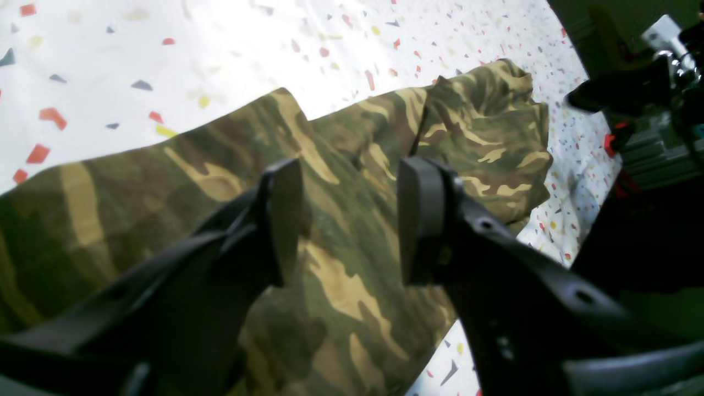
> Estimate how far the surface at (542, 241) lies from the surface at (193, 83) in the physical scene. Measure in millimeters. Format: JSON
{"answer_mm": 375}
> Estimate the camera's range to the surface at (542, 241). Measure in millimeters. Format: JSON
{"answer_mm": 346}
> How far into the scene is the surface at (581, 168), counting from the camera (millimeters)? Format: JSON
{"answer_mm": 466}
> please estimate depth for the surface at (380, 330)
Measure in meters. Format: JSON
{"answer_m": 0.173}
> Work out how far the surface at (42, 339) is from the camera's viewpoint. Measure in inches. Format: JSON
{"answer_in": 1.8}
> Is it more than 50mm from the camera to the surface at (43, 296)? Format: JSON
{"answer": true}
